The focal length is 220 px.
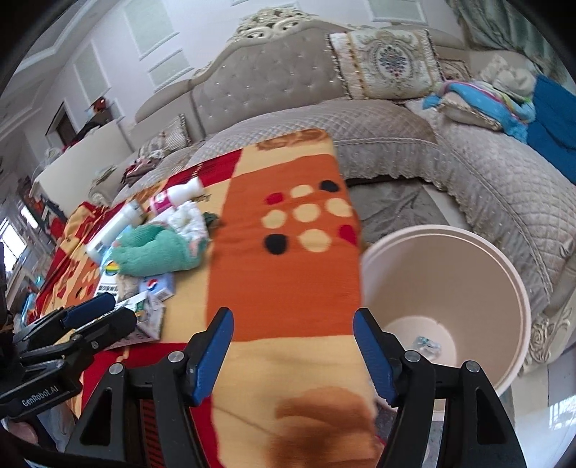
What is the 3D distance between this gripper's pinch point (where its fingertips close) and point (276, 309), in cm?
6.2

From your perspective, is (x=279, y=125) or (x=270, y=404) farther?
(x=279, y=125)

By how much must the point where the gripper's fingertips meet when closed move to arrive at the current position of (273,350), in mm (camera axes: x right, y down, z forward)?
(-14, 38, 34)

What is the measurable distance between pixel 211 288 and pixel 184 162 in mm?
1353

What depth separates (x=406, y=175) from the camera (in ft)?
3.170

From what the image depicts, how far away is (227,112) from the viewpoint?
1345 mm

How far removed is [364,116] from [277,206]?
87.7 centimetres

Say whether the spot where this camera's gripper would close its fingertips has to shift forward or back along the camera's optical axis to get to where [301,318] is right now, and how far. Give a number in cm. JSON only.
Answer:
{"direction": "forward", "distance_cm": 4.8}

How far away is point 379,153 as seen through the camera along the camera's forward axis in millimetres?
909

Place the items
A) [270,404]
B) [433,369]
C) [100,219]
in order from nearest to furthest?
[433,369]
[270,404]
[100,219]

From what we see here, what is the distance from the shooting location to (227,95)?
4.097 feet

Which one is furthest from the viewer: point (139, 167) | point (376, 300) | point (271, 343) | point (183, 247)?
point (139, 167)

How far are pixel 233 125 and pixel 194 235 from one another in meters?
1.500

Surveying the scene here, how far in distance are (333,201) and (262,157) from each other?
0.251m

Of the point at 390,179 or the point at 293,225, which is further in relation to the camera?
the point at 390,179

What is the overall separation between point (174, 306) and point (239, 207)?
6.76 inches

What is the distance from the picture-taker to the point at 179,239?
0.237m

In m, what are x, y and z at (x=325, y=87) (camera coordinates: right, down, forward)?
(0.228, -1.096, 1.131)

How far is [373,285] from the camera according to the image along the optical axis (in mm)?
322

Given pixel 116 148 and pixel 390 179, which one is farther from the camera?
pixel 116 148

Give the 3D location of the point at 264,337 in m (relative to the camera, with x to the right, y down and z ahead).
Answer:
(-0.021, 0.067, 0.174)

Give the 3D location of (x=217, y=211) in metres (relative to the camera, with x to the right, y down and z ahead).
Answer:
(-0.115, -0.070, 0.336)

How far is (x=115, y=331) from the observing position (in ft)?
0.355

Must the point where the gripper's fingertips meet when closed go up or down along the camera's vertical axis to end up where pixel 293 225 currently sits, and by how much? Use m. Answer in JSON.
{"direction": "up", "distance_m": 0.072}

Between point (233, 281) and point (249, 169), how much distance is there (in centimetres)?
27.4

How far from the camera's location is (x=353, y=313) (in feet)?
0.563

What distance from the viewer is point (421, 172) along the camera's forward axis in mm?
931
